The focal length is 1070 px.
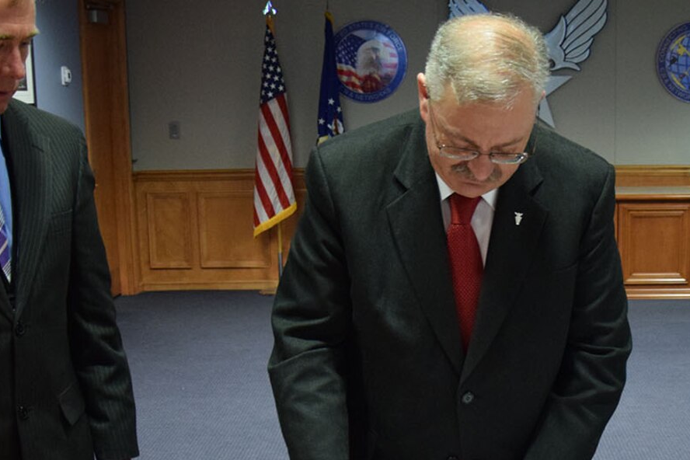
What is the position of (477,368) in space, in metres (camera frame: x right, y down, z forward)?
(0.20, 0.21, 1.60)

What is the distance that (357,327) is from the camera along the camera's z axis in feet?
5.47

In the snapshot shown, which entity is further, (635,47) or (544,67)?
(635,47)

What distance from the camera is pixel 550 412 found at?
1.65 m

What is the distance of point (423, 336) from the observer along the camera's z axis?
162 cm

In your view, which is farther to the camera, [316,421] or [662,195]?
[662,195]

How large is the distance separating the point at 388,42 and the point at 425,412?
7.39 m

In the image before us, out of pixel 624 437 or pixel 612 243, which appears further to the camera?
pixel 624 437

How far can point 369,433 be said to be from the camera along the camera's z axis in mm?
1715

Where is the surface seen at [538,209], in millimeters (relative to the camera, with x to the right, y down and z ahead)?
(295, -32, 1618)

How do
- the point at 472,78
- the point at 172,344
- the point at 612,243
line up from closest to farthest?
the point at 472,78 < the point at 612,243 < the point at 172,344

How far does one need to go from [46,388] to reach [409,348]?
600 mm

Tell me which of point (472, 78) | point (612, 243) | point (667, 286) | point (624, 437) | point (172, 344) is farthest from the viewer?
point (667, 286)

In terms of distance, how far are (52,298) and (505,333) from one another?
0.73 metres

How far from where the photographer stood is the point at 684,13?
8.61 metres

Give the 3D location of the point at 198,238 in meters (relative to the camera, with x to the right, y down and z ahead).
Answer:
(-1.19, 0.08, 9.06)

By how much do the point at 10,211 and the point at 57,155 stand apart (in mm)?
130

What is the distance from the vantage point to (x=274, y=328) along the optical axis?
5.53 feet

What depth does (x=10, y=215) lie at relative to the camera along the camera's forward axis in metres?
1.79

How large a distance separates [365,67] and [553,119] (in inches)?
62.4

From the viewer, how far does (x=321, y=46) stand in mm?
8900

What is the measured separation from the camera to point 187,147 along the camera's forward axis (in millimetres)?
9076

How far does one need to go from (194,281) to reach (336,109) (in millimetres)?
1857
